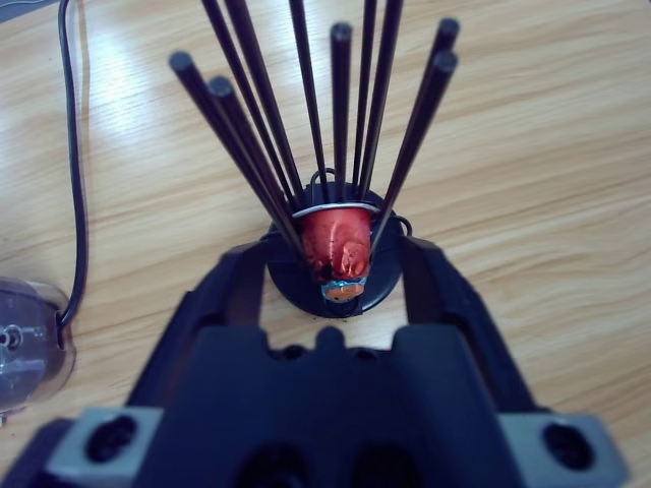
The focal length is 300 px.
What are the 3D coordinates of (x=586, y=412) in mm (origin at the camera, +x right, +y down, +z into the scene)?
(184, 113, 215)

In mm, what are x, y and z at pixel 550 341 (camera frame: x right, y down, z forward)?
(164, 63, 226)

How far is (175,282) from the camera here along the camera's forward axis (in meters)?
0.242

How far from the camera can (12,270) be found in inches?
9.72

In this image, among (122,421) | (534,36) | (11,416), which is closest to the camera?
(122,421)

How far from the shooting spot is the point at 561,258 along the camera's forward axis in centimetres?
23.9

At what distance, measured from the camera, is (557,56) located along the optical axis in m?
0.279

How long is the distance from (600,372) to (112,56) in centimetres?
50.9

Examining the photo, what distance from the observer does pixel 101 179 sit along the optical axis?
0.861ft

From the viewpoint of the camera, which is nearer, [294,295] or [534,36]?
[294,295]

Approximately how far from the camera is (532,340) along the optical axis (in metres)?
0.227

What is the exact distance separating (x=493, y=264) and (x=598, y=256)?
85 millimetres

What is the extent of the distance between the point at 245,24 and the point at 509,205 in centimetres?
24.4

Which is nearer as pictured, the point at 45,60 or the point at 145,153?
the point at 145,153

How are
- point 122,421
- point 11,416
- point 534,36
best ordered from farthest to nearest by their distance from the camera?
point 534,36 → point 11,416 → point 122,421

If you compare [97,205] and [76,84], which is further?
[76,84]

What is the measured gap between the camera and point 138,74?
11.21 inches

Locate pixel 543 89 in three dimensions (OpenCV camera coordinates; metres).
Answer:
(0.192, -0.153, 0.271)

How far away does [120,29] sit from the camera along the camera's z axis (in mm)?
297

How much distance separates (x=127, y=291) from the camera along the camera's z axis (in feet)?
0.791

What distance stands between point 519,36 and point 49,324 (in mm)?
472

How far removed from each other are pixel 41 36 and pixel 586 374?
60.0 centimetres
